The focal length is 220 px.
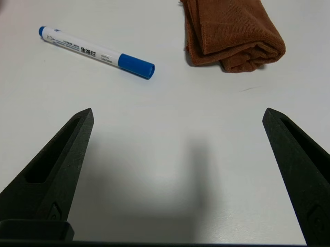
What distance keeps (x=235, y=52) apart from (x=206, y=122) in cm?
8.1

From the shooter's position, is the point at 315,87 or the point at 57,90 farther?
the point at 315,87

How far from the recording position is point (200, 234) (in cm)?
17.2

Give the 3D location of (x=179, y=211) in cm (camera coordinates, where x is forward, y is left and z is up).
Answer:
(18.0, -1.2, -7.1)

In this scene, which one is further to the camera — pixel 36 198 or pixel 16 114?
pixel 16 114

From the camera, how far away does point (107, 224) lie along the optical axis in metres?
0.169

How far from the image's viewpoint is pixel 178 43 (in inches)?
11.04

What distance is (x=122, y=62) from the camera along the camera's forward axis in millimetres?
240

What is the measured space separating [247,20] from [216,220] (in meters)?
0.194

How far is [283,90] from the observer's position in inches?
10.10

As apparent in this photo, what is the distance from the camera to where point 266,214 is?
0.606ft

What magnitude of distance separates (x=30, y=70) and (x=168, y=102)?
0.507 ft

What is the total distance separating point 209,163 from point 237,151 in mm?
31

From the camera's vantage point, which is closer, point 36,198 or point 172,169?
point 36,198

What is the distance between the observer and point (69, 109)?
0.218 metres

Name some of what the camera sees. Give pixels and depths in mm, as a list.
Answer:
- white-and-blue marker pen (96, 53): 244 mm
- folded brown cloth (232, 32): 225 mm

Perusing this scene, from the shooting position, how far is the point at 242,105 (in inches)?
9.44

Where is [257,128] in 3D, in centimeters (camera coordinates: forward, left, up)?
(22.7, -9.3, -0.5)
